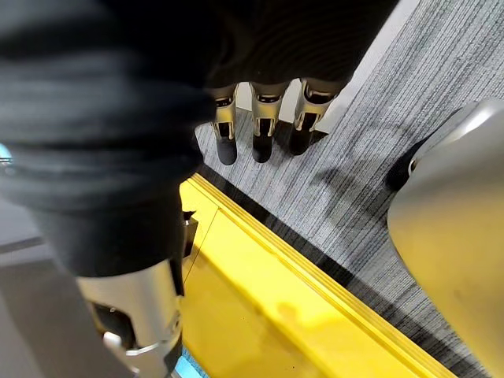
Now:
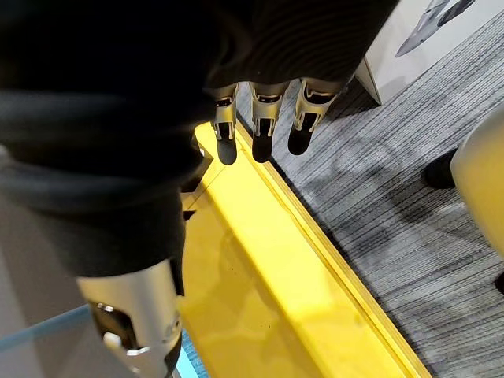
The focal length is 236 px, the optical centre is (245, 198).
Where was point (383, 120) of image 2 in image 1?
[334, 145]
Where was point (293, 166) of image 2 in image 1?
[273, 203]
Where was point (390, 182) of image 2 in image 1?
[360, 196]
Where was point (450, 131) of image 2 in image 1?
[394, 140]
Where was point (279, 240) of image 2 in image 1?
[274, 282]
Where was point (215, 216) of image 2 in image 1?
[213, 273]
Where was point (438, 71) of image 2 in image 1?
[365, 94]
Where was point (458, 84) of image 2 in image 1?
[386, 100]
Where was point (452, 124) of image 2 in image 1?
[393, 134]
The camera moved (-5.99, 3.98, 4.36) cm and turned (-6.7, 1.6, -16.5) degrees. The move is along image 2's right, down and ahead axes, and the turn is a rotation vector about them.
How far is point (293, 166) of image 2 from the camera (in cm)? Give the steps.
Match in image 1: (273, 203)
Lens distortion: small
Without the rotation = (273, 203) rotated by (6.7, -1.6, 16.5) degrees = (268, 183)
Parallax in x = 268 - 293 = -25 px
Pixels from centre = 268 - 245 = 23 px
Depth = (focal length × move right - pixels from centre × move ahead) / parallax = (236 × (-5.99) - 23 × 4.36) / (-25) = (-1413.64 - 100.28) / (-25) = -1513.92 / (-25) = 60.6 cm
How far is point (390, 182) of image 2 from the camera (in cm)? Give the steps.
Match in image 1: (360, 196)
Lens distortion: small
Without the rotation = (360, 196) rotated by (6.7, -1.6, 16.5) degrees = (352, 200)
Parallax in x = 352 - 390 = -38 px
Pixels from centre = 352 - 245 = 107 px
Depth = (focal length × move right - pixels from centre × move ahead) / parallax = (236 × (-5.99) - 107 × 4.36) / (-38) = (-1413.64 - 466.52) / (-38) = -1880.16 / (-38) = 49.5 cm
